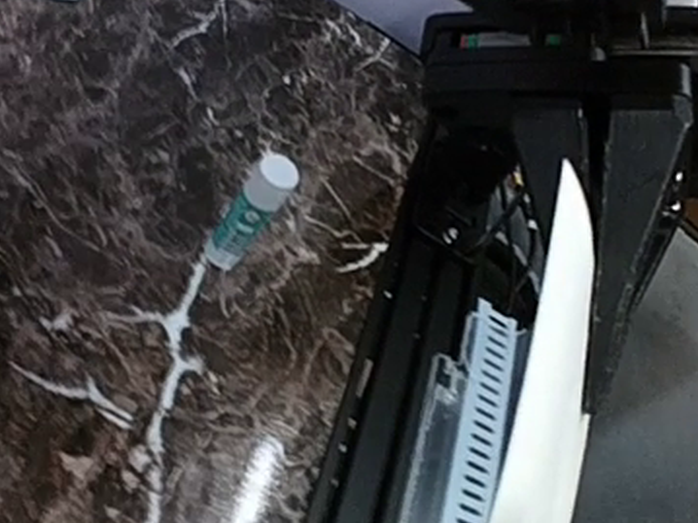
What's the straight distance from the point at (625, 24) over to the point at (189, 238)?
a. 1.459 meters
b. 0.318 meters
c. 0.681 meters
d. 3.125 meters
b

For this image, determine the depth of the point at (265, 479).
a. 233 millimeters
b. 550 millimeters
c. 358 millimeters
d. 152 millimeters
c

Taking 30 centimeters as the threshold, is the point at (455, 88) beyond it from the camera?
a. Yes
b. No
b

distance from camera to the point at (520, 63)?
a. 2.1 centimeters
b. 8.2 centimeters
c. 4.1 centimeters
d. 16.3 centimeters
d

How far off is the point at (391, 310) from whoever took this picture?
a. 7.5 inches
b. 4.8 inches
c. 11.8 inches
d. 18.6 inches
d

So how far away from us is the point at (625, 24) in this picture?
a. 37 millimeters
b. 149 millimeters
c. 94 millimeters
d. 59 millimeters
b

